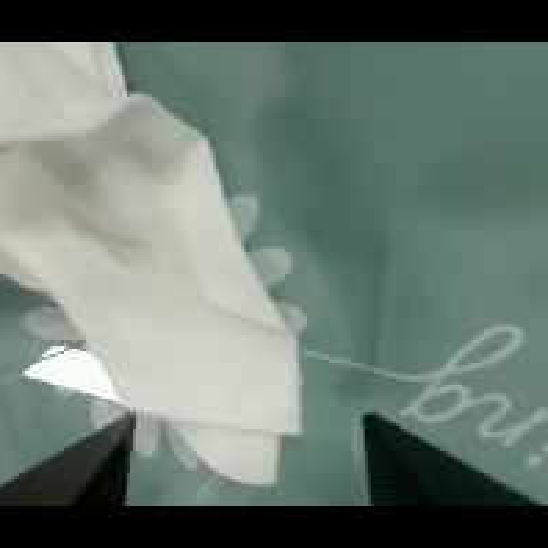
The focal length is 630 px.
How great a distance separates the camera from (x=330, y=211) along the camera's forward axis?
20.1cm

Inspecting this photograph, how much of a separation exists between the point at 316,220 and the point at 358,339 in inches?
1.65

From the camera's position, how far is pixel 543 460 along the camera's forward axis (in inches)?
7.85

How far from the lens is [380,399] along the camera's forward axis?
215mm

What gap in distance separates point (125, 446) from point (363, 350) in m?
0.08

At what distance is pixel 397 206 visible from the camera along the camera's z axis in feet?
0.63

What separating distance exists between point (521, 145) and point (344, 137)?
49 mm

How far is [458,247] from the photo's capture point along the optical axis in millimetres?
190

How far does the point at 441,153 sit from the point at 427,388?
75mm

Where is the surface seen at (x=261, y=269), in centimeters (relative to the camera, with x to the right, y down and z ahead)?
(-0.4, -0.1, 21.7)

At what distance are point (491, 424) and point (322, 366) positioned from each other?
0.06 metres

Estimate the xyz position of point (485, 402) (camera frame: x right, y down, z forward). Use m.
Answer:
(0.066, 0.040, 0.201)

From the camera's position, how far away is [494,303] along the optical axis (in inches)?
7.49

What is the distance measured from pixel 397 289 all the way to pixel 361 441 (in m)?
0.06

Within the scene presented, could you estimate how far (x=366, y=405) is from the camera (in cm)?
21.8

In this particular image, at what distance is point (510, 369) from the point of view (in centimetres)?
19.4

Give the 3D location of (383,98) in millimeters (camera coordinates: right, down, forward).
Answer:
(31, -50, 185)

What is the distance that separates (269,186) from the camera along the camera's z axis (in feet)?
0.68
